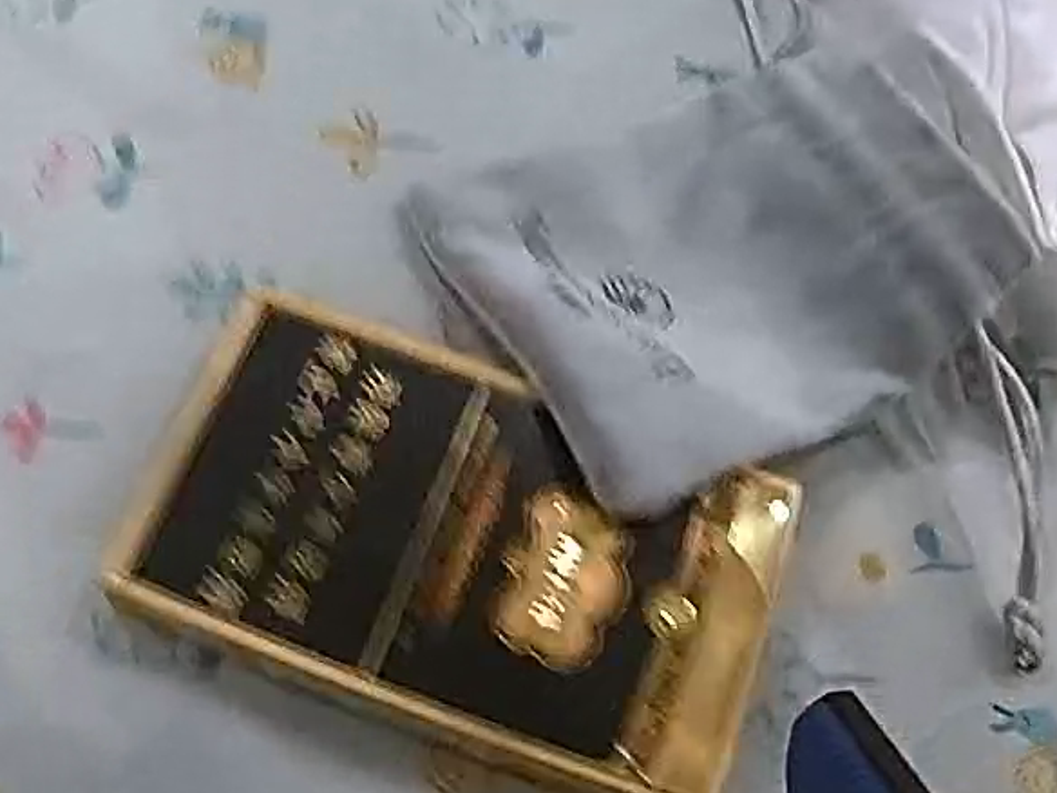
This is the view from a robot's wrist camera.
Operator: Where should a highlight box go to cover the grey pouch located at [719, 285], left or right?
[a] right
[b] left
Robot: [a] right
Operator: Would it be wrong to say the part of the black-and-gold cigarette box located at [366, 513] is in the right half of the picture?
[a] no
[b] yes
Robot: [b] yes
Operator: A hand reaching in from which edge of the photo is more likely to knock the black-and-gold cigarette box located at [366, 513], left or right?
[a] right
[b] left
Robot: [b] left
